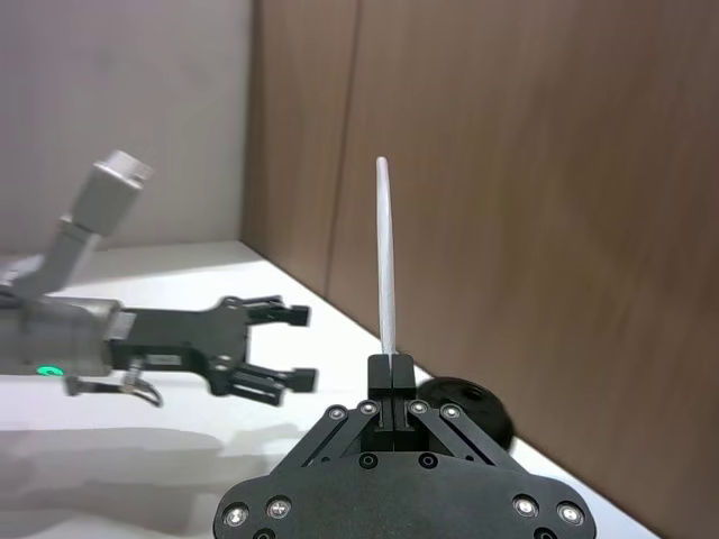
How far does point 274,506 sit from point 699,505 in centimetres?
40.1

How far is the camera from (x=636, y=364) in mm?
371

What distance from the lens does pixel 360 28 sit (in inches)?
23.47

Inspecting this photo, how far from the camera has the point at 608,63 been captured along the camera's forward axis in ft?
1.185

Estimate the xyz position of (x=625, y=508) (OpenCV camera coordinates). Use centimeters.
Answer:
(23.9, 21.6, 39.5)

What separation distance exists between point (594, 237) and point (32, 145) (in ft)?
2.674

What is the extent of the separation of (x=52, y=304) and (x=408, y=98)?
0.433 m

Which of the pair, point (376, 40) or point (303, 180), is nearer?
point (376, 40)

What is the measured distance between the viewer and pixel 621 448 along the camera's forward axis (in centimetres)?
39.0

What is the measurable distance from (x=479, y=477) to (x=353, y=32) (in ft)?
2.069

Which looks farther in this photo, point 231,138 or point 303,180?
point 231,138

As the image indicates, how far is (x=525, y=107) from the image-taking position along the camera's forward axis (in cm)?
42.4

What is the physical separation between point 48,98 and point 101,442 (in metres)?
0.593

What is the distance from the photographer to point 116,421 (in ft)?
1.322

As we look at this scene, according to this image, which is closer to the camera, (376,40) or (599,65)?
(599,65)

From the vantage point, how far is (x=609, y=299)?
383mm

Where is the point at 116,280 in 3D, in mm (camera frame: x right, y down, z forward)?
(-381, 18, 689)

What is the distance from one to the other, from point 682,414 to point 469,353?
0.696 ft

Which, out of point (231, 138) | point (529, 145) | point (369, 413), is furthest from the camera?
point (231, 138)

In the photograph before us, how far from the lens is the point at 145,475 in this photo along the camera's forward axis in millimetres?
353

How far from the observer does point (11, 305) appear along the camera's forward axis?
0.933ft

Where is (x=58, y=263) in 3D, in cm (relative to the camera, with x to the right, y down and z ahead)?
(-18.9, -0.3, 27.6)

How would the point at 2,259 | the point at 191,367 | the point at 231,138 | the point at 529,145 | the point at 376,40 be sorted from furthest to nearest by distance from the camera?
the point at 231,138 → the point at 2,259 → the point at 376,40 → the point at 529,145 → the point at 191,367
